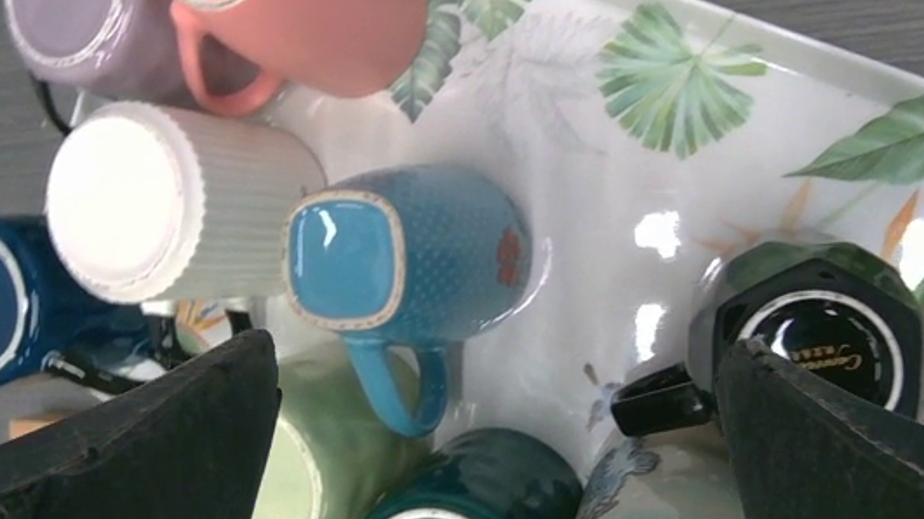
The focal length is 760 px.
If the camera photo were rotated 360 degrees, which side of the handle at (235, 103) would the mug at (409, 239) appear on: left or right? right
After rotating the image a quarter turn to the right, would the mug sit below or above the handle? below
